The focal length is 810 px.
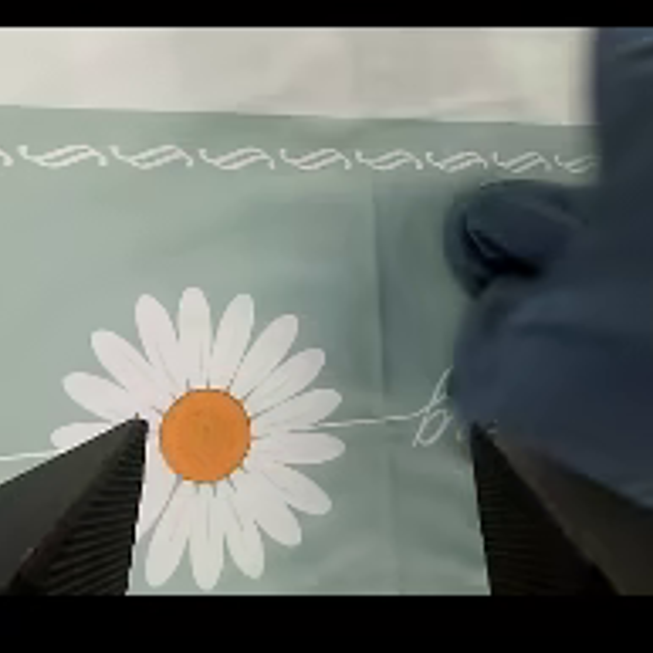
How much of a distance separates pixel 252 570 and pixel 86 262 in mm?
140

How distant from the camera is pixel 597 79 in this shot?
0.40 meters

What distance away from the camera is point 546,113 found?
390mm

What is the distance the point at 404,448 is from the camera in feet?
1.17

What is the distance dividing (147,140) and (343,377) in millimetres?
126

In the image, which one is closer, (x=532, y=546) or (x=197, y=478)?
(x=532, y=546)

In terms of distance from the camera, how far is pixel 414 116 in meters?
0.36

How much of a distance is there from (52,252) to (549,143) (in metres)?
0.23

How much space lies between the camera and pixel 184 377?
32.2 cm

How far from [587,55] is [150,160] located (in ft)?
0.73

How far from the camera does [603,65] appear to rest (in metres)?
0.40

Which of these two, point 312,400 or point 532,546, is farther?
point 312,400

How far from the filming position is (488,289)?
374mm

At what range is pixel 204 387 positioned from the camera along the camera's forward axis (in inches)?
12.78

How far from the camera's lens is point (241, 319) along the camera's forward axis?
0.33 metres

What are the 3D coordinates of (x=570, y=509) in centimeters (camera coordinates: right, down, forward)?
(2.7, 2.0, 9.1)

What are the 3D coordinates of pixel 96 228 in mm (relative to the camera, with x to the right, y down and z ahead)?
(-89, -38, 313)

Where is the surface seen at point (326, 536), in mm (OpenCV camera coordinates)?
(0, 88, 343)

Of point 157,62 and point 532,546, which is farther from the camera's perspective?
point 157,62

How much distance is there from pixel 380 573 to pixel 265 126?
0.20 metres

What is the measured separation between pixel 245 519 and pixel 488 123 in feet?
0.69
